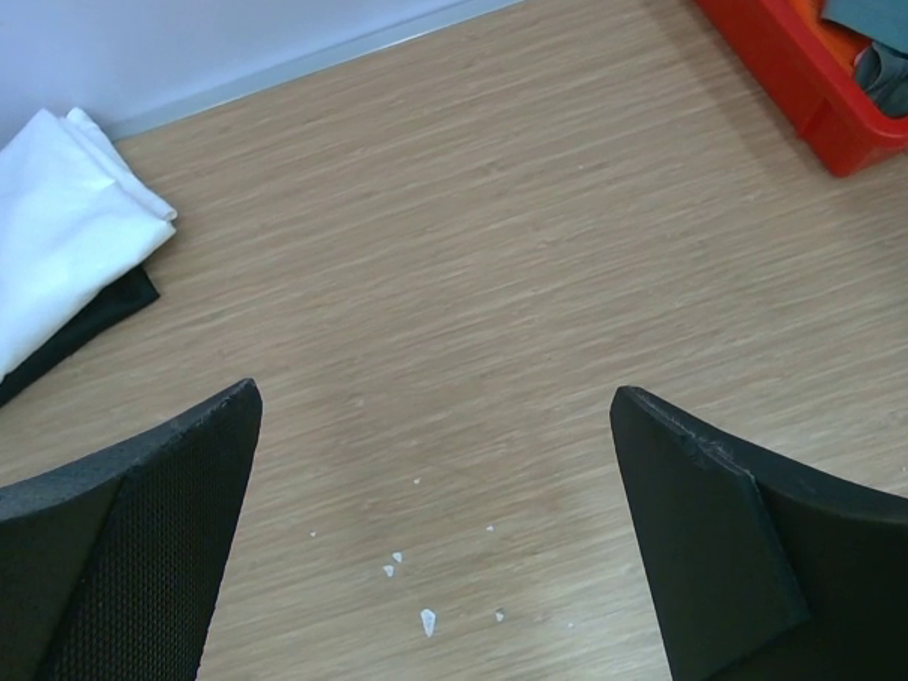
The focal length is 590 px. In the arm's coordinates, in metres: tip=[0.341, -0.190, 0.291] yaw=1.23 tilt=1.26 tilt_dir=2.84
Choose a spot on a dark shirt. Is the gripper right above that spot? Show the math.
Dark shirt: at (78, 330)
Spot straight below the gripper: (504, 498)
Gap right in the picture ~ -0.335 m
Gap up in the picture ~ 0.135 m
Picture right, in the arm's axes = (cos(yaw), sin(yaw)) = (cos(1.23), sin(1.23)) = (0.334, 0.942)
Picture up, in the arm's axes = (-sin(yaw), cos(yaw)) = (-0.942, 0.334)
Move = gap right * picture right + gap up * picture up = -0.335 * (0.334, 0.942) + 0.135 * (-0.942, 0.334) = (-0.239, -0.270) m
New position = tip + move = (0.341, -0.190) + (-0.239, -0.270) = (0.102, -0.460) m
Length of the move = sqrt((-0.239)**2 + (-0.270)**2) = 0.361 m
Lined up (within 0.02 m)? 0.361 >= 0.02, so no
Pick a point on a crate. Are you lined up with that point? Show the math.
Crate: at (784, 83)
Spot straight below the gripper: (504, 498)
Gap right in the picture ~ 0.225 m
Gap up in the picture ~ 0.291 m
Picture right, in the arm's axes = (cos(yaw), sin(yaw)) = (cos(1.23), sin(1.23)) = (0.334, 0.942)
Picture up, in the arm's axes = (-sin(yaw), cos(yaw)) = (-0.942, 0.334)
Move = gap right * picture right + gap up * picture up = 0.225 * (0.334, 0.942) + 0.291 * (-0.942, 0.334) = (-0.199, 0.309) m
New position = tip + move = (0.341, -0.190) + (-0.199, 0.309) = (0.142, 0.119) m
Length of the move = sqrt((-0.199)**2 + 0.309**2) = 0.368 m
Lined up (within 0.02 m)? 0.368 >= 0.02, so no
